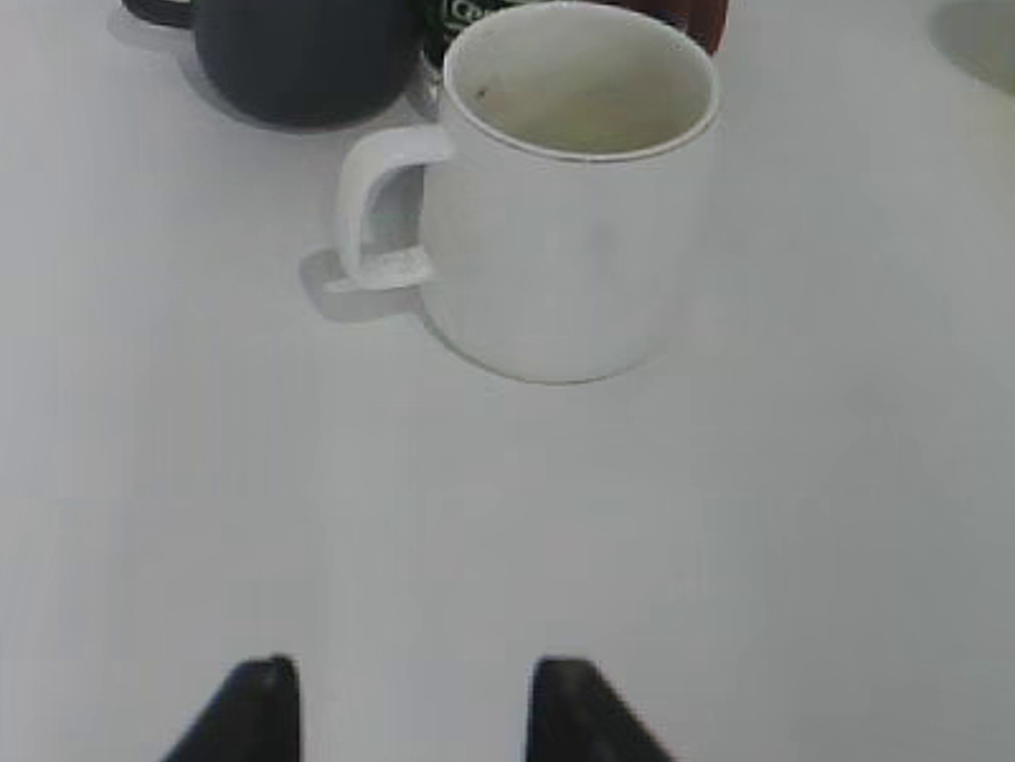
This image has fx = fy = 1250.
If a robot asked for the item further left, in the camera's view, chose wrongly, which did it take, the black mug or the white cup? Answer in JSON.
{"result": "the white cup"}
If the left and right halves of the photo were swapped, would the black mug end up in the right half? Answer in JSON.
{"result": "yes"}
